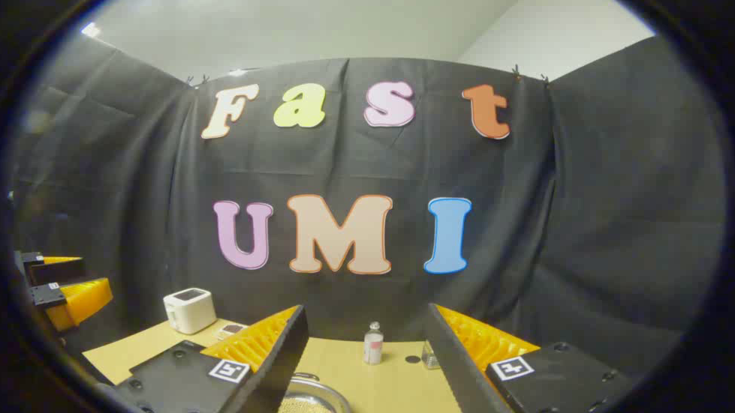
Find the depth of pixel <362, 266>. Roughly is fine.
33 inches
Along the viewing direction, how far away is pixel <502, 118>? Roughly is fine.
33 inches
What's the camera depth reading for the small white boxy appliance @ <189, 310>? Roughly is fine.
24 inches
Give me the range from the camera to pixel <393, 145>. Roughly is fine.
34 inches
